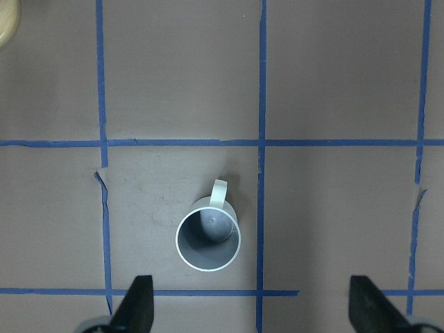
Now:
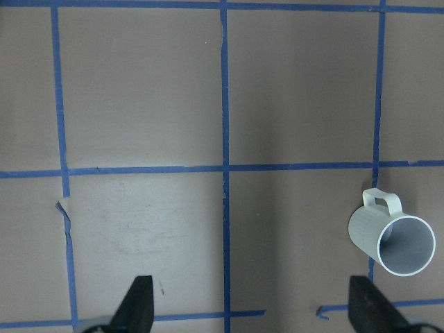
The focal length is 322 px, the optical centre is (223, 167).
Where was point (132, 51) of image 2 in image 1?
[172, 24]
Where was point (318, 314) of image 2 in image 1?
hidden
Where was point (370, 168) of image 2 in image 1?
[414, 146]
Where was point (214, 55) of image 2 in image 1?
[253, 27]
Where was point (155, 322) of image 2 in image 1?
[186, 296]
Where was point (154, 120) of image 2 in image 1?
[191, 93]
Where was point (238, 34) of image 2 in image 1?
[278, 6]
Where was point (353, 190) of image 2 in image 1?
[395, 168]
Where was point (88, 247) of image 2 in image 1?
[124, 217]
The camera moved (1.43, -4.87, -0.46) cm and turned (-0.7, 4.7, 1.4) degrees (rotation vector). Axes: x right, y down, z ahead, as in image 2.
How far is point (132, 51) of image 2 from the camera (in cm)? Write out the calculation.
In image 1: (172, 24)
Lens distortion: small
With the camera's turn undone = (172, 24) rotated by (0.7, -4.7, -1.4) degrees = (141, 18)
Disparity in y = 18 - 51 = -33 px
Pixels from centre = 18 - 167 = -149 px
Depth = (focal length · move down - pixels from centre · move ahead) / disparity = (322 · (-4.87) - (-149) · (-0.46)) / (-33) = (-1568.14 - 68.54) / (-33) = -1636.68 / (-33) = 49.6 cm
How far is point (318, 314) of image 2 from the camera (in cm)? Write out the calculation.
In image 1: hidden, so can't triangulate
Depth by eye ≈ 55.8 cm
